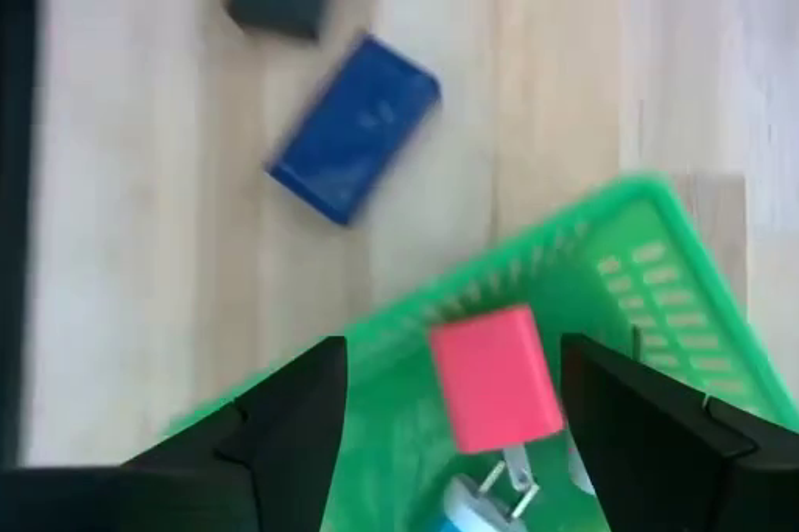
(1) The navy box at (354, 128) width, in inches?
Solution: 1.4
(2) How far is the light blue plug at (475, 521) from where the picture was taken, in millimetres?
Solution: 168
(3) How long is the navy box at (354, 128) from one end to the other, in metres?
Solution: 0.063
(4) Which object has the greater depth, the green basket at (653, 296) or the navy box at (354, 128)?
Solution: navy box
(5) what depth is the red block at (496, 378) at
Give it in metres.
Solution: 0.157
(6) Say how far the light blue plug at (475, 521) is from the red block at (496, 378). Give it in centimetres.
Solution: 5.2
